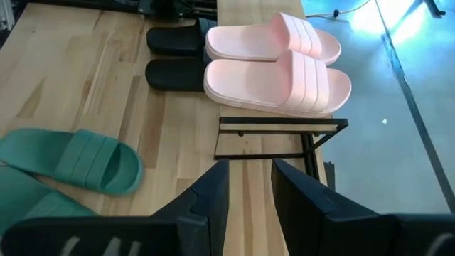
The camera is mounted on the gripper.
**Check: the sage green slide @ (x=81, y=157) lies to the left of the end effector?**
yes

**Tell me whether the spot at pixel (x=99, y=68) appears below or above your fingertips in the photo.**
above

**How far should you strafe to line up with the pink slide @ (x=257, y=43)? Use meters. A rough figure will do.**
0.03 m to the right

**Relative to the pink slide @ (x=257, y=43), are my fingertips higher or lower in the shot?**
lower

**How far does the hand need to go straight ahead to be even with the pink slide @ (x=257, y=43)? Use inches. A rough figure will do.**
14 in

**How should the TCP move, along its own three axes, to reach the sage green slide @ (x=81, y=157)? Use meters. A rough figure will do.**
0.28 m to the left, 0.13 m down and 0.26 m forward

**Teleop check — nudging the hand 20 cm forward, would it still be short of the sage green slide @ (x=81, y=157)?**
yes

